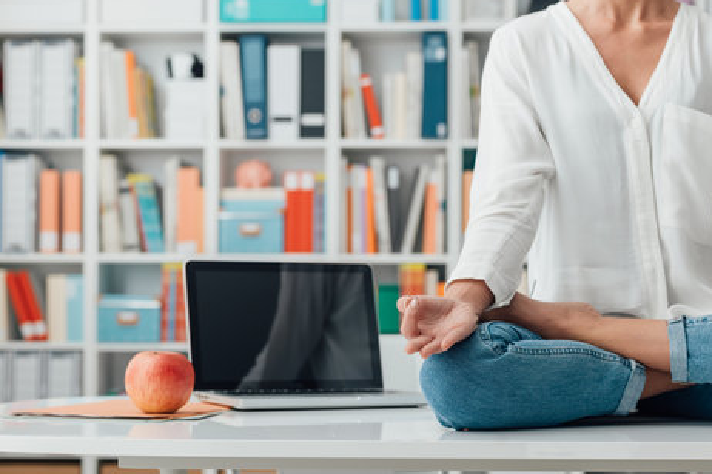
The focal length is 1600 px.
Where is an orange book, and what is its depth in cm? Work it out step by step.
Position in the image: (131, 93)
Edges: (128, 50), (134, 136)
Size in the image = sqrt((134 - 128)**2 + (136 - 50)**2) = 86 px
Real size ~ 24.4 cm
Distance = focal length * real size / size in the image = 1600 * 24.4 / 86 = 454.0 cm
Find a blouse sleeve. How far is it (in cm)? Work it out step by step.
Position in the image: (506, 174)
Edges: (493, 307), (512, 33)
Size in the image = sqrt((512 - 493)**2 + (307 - 33)**2) = 275 px
Real size ~ 47.2 cm
Distance = focal length * real size / size in the image = 1600 * 47.2 / 275 = 274.6 cm
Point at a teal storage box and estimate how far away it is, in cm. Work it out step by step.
Position in the image: (273, 8)
Edges: (219, 8), (325, 8)
Size in the image = 325 - 219 = 106 px
Real size ~ 29.7 cm
Distance = focal length * real size / size in the image = 1600 * 29.7 / 106 = 448.3 cm
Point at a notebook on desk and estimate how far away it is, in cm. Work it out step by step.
Position in the image: (287, 337)
Edges: (188, 310), (423, 396)
Size in the image = sqrt((423 - 188)**2 + (396 - 310)**2) = 250 px
Real size ~ 43.5 cm
Distance = focal length * real size / size in the image = 1600 * 43.5 / 250 = 278.4 cm
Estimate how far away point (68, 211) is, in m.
4.517
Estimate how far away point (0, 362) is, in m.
4.477
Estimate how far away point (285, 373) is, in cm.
278.7
